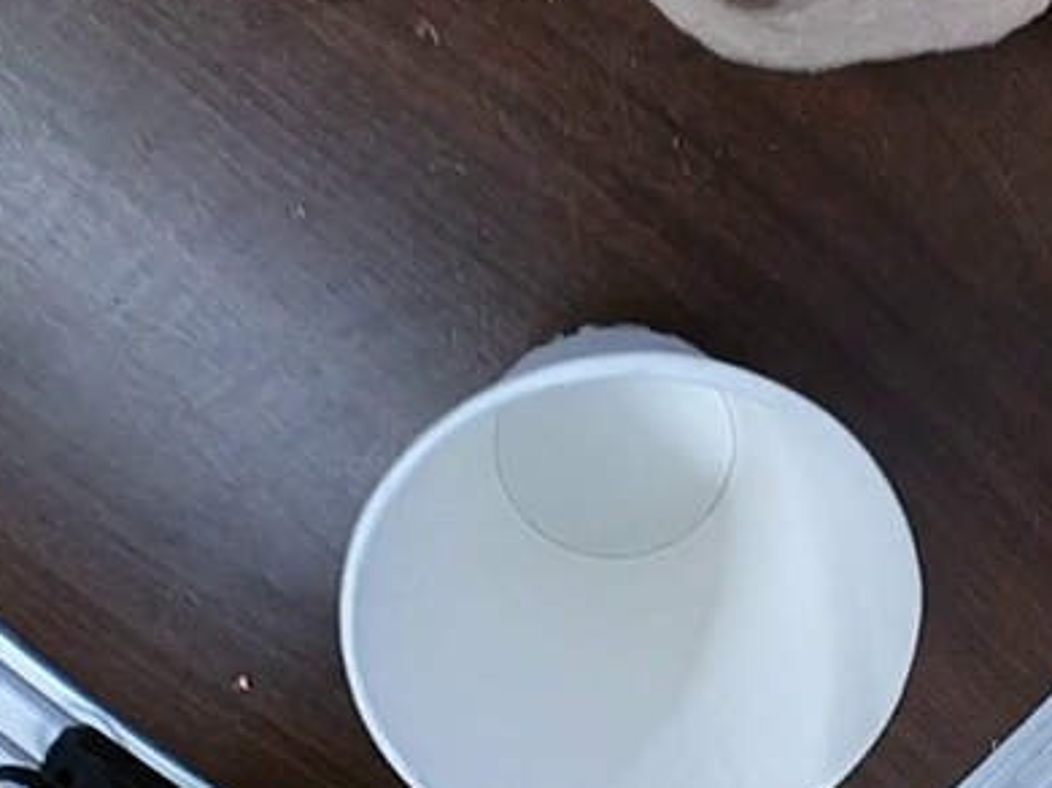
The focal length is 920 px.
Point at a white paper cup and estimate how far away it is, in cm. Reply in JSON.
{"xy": [629, 605], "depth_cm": 21.8}
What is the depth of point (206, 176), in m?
0.206
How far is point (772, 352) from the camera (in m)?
0.233
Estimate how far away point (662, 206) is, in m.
0.220
